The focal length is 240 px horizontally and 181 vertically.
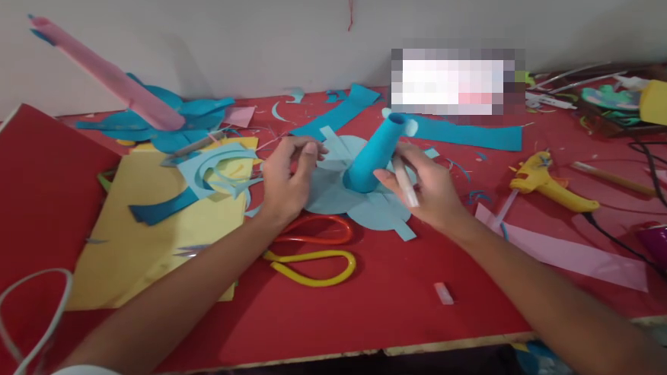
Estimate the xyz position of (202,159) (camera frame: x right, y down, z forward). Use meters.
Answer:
(-0.222, -0.063, 0.415)

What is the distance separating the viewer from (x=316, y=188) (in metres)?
0.357

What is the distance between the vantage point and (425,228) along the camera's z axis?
326mm

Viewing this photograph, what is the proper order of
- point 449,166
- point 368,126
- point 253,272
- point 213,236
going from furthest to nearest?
point 368,126
point 449,166
point 213,236
point 253,272

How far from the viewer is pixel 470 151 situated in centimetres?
41.2

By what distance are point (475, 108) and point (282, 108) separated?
18.28 inches

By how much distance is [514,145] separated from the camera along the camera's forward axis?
1.353 feet

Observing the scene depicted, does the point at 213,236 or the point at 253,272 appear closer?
the point at 253,272

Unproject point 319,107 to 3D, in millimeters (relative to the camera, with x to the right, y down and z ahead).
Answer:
(-27, -208, 482)

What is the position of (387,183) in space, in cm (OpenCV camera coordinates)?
(6.1, -0.5, 27.1)

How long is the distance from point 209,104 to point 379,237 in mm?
459

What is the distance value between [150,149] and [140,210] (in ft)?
0.506

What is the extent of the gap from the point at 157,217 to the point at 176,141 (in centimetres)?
19.2

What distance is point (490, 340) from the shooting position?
10.33 inches

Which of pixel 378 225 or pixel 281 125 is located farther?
pixel 281 125

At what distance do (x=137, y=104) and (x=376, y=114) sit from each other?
0.401m

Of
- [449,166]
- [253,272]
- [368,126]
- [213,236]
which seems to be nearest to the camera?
[253,272]

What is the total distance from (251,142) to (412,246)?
0.352 meters

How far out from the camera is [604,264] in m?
0.304

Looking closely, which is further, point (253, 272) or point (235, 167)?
point (235, 167)

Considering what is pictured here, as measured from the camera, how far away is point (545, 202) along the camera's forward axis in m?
0.353

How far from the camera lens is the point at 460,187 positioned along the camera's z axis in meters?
0.372

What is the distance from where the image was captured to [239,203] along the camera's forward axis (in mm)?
374
